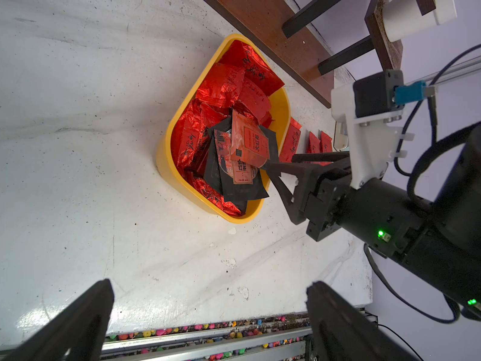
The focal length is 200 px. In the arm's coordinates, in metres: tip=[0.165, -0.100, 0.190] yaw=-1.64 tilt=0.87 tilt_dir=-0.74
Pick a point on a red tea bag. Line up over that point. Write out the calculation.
Red tea bag: at (218, 92)
Spot straight below the gripper: (122, 247)
Error right in the picture ~ 0.097 m
Error up in the picture ~ 0.190 m
Picture right, in the arm's axes = (cos(yaw), sin(yaw)) = (cos(-1.64), sin(-1.64)) = (-0.069, -0.998)
Picture up, in the arm's axes = (-sin(yaw), cos(yaw)) = (0.998, -0.069)
Move = error right * picture right + error up * picture up = 0.097 * (-0.069, -0.998) + 0.190 * (0.998, -0.069) = (0.183, -0.110) m
New position = tip + move = (0.165, -0.100) + (0.183, -0.110) = (0.348, -0.210) m
Distance to move = sqrt(0.183**2 + (-0.110)**2) = 0.214 m
Lined up already (within 0.02 m)? 0.214 >= 0.02, so no
